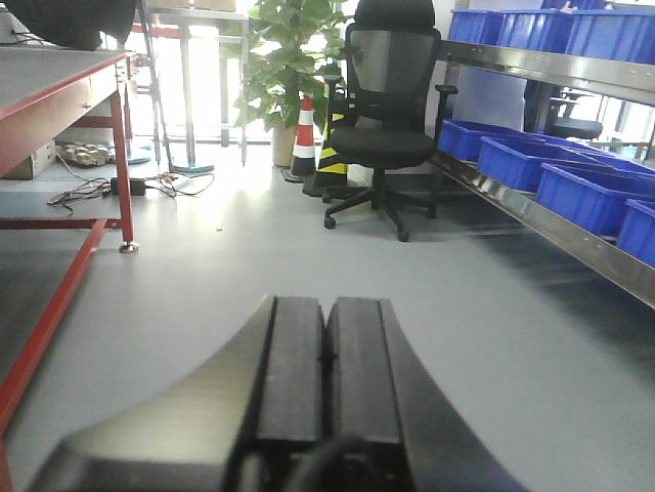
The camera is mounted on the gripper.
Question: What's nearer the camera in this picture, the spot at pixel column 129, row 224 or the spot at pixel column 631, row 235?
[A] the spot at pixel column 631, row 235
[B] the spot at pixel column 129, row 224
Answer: A

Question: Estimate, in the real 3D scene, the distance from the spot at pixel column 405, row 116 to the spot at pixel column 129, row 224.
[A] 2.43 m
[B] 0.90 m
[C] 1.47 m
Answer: C

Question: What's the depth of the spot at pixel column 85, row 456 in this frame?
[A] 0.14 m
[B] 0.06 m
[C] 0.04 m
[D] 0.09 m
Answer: B

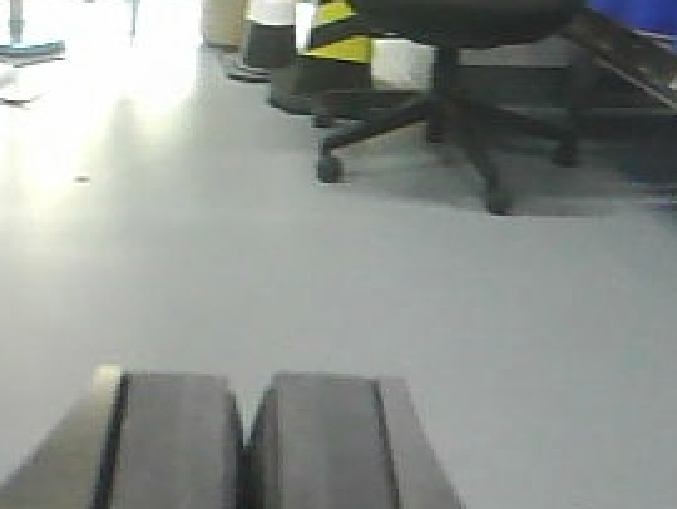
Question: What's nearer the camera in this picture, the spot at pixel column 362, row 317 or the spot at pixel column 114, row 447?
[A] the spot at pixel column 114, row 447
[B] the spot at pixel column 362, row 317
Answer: A

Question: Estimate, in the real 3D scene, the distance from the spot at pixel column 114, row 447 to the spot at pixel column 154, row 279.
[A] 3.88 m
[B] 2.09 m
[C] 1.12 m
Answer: B

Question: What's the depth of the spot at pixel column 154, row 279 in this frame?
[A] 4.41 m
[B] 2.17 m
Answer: B

